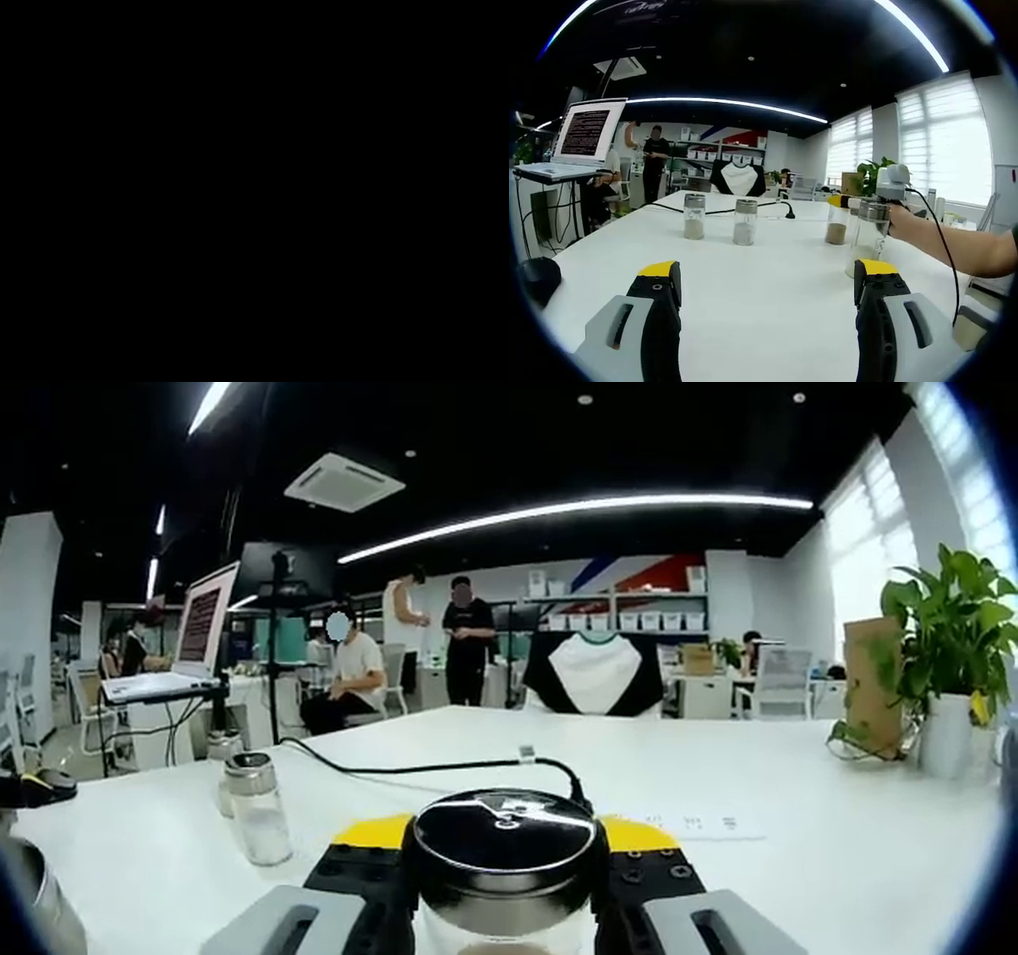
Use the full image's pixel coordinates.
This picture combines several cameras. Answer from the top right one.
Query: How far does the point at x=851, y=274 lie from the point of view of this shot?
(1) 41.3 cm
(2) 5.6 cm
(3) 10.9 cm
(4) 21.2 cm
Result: 4
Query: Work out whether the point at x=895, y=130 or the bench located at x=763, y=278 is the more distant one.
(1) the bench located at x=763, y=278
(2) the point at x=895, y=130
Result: 2
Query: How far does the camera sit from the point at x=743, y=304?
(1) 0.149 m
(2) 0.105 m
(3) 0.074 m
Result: 1
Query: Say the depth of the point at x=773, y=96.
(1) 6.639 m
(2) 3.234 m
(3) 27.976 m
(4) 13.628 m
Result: 2
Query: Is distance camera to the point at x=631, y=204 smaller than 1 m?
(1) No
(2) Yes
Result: 1
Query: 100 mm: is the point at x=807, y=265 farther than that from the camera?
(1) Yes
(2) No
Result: 1
